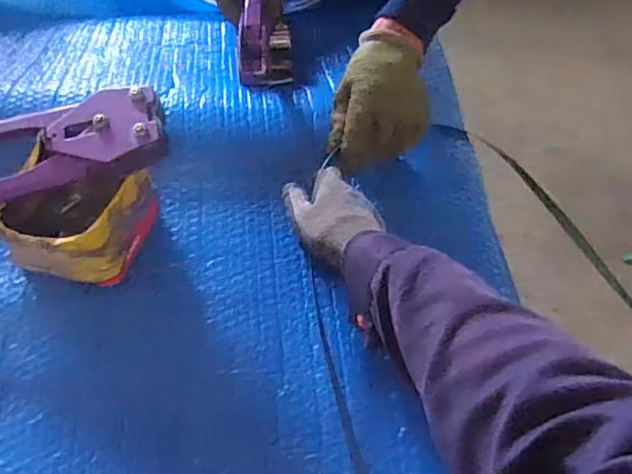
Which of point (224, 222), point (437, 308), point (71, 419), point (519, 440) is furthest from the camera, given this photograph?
point (224, 222)

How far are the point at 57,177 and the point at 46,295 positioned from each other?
0.120m

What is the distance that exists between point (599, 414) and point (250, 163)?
446mm

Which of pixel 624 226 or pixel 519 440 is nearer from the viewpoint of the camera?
pixel 519 440

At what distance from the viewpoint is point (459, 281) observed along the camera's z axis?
448 mm

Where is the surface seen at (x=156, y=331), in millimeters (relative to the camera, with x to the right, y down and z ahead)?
(-155, 92, 557)

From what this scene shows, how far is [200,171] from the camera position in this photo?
0.661 meters

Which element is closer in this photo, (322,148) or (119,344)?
(119,344)

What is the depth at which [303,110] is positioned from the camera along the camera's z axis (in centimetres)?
70.0

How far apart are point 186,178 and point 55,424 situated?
29.2 cm

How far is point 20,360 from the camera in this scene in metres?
0.521

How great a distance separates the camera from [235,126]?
2.235 feet

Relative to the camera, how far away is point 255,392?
21.08 inches

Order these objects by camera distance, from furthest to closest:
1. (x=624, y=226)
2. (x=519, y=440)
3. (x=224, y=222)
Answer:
(x=624, y=226), (x=224, y=222), (x=519, y=440)

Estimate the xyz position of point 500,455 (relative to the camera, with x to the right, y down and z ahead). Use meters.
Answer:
(0.107, 0.128, 0.356)

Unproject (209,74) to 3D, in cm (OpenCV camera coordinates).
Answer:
(-14.2, -21.6, 76.1)

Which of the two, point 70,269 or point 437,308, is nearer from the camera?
point 437,308

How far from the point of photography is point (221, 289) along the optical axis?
1.928 ft

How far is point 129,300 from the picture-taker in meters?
0.573

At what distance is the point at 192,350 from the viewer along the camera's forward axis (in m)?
0.551

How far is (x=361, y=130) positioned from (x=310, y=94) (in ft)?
0.423

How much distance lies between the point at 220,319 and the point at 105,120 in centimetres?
22.2

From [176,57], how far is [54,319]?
409mm
